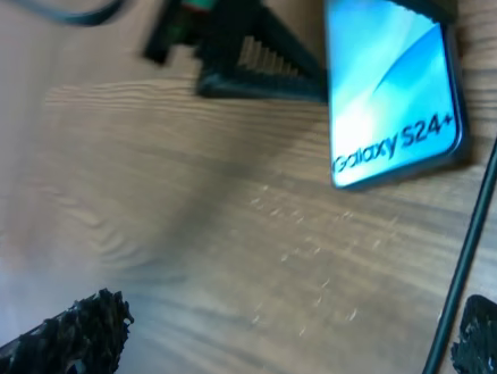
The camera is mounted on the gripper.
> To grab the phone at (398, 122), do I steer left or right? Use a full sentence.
The side of the gripper that the phone at (398, 122) is on is the right.
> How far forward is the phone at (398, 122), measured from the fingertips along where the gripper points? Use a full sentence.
Measured along the approach axis, the fingertips are short of the phone at (398, 122) by 86 millimeters.
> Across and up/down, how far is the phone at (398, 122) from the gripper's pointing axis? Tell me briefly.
Move 45 millimeters to the right and 26 millimeters up.
